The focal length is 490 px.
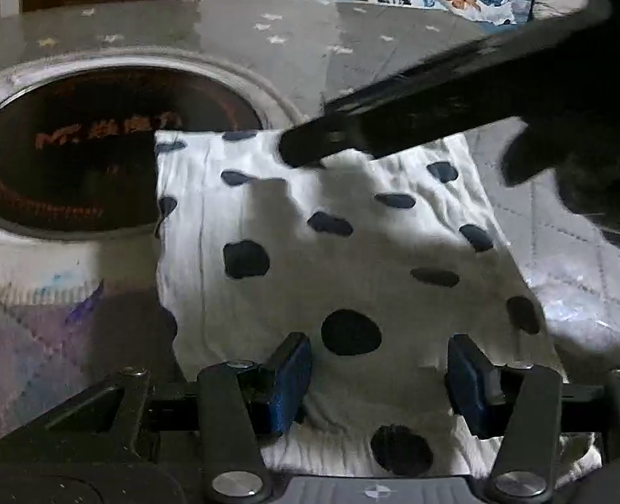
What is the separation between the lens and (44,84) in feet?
1.188

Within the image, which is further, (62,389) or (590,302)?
(590,302)

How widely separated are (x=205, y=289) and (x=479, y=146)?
0.943 ft

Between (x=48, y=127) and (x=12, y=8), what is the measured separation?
80.34 inches

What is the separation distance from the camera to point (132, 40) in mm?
448

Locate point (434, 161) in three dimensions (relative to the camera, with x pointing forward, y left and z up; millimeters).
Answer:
(289, -75, 56)

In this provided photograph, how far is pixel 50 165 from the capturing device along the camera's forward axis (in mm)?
285

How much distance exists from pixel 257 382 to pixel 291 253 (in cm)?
9.4

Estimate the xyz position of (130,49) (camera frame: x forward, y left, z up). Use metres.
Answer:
(0.429, 0.183, 0.194)

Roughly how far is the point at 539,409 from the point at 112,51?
0.468m

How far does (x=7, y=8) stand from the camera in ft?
5.468

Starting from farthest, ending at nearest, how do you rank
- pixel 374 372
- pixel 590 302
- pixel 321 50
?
pixel 321 50, pixel 590 302, pixel 374 372

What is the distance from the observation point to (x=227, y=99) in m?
0.380

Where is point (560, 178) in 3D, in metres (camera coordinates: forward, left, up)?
(0.195, -0.110, 0.032)

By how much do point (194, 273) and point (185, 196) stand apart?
1.98 inches

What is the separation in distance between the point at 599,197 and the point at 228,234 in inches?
6.29

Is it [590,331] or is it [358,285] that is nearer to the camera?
[358,285]

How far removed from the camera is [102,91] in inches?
14.35

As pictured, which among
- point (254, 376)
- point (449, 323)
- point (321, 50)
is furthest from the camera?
point (321, 50)

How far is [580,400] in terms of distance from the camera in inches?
3.46

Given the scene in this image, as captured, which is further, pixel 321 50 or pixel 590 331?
pixel 321 50

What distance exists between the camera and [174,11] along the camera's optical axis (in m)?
0.531

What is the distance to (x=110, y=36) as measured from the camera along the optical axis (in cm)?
45.2
